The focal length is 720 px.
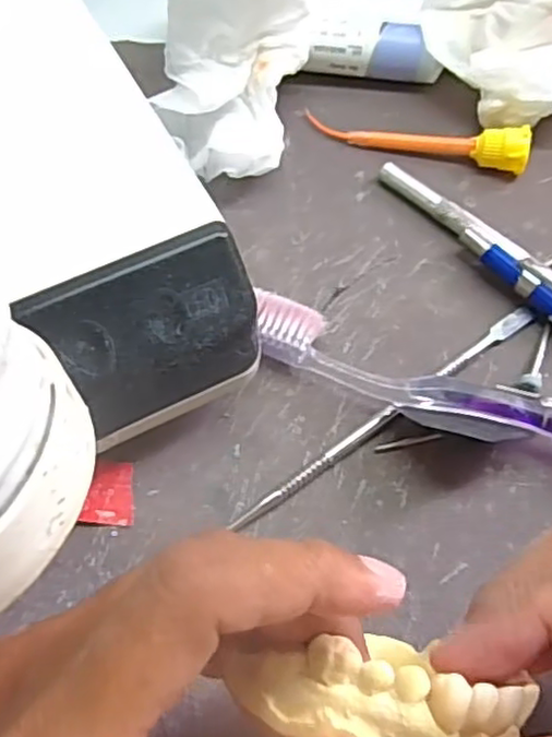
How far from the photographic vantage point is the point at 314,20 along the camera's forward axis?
1.007ft

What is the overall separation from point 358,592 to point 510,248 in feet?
0.582

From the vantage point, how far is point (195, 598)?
116 mm

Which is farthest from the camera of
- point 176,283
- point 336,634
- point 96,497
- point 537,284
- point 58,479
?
point 537,284

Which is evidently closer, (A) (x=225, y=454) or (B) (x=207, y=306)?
(B) (x=207, y=306)

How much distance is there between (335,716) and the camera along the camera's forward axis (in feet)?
0.459

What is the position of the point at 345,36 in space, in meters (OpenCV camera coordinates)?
(0.028, -0.137, 0.307)

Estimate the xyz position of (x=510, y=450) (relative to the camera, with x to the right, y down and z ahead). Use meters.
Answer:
(0.077, 0.027, 0.244)

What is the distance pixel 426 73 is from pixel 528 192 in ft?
0.224

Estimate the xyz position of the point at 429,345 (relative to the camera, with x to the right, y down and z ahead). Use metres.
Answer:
(0.054, -0.008, 0.262)

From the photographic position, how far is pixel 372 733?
0.139m

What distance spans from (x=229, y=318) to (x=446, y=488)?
0.303 feet

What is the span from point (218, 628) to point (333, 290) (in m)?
0.171

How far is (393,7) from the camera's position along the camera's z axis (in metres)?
0.309

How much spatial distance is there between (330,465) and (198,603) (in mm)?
121

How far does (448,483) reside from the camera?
0.236 m

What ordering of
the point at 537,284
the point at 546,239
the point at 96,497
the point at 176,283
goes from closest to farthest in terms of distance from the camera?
the point at 176,283 < the point at 96,497 < the point at 537,284 < the point at 546,239

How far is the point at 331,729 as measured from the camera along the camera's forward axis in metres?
0.139

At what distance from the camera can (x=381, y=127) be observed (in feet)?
1.046

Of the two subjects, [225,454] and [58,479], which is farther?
[225,454]

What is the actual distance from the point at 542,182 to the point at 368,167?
7.0 cm

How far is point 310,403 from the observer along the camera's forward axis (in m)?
0.248

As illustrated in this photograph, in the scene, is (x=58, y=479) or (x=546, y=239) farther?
(x=546, y=239)
